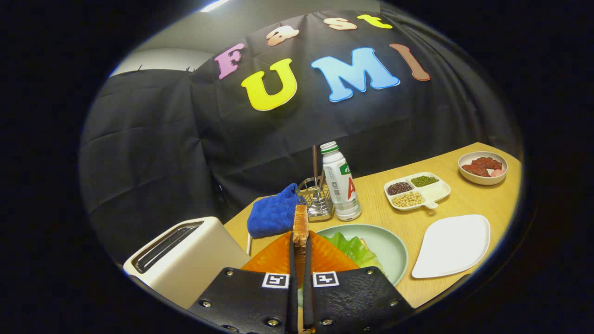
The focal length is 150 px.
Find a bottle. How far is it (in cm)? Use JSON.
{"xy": [341, 183], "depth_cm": 30.3}
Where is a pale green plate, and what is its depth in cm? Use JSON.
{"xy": [392, 246], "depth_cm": 17.7}
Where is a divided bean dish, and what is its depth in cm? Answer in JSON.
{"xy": [416, 190], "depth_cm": 28.9}
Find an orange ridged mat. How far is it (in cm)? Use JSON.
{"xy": [274, 257], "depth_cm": 8.9}
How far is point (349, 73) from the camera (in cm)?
49.8
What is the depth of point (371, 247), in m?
0.198
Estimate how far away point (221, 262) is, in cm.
12.9
